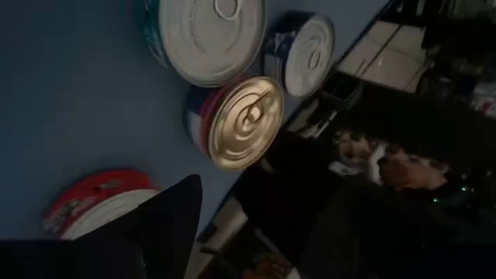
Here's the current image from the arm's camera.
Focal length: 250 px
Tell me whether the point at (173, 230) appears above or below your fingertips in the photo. below
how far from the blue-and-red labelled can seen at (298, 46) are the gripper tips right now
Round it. 17 centimetres
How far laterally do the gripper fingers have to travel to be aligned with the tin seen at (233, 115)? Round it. left 2 centimetres
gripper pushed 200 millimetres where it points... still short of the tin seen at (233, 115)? nope
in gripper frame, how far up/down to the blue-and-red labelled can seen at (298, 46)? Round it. up 6 centimetres
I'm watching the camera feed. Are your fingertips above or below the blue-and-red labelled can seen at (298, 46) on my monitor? below
